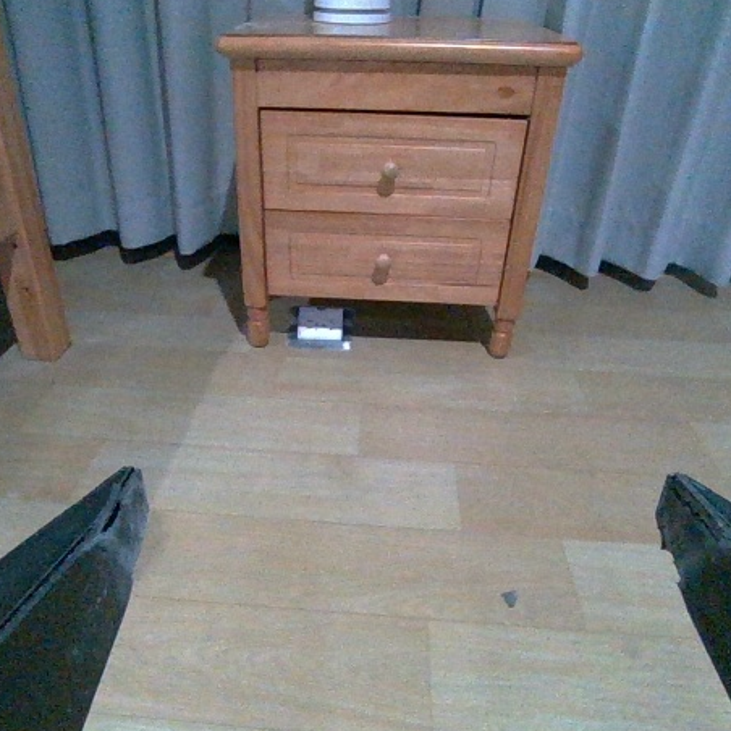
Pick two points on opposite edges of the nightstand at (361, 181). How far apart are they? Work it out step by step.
Real size ≈ 42.6 cm
Endpoints: (238, 176), (542, 190)
Size in pixels = √((542 − 238)² + (190 − 176)²) = 304 px
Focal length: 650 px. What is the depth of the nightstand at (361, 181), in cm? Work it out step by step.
Depth = focal length × real size / size in pixels = 650 × 42.6 / 304 = 91.1 cm
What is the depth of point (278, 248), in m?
0.962
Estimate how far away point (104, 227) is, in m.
1.342
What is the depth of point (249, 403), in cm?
99.7
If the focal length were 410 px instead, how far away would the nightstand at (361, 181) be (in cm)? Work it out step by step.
Depth = focal length × real size / size in pixels = 410 × 42.6 / 304 = 57.5 cm
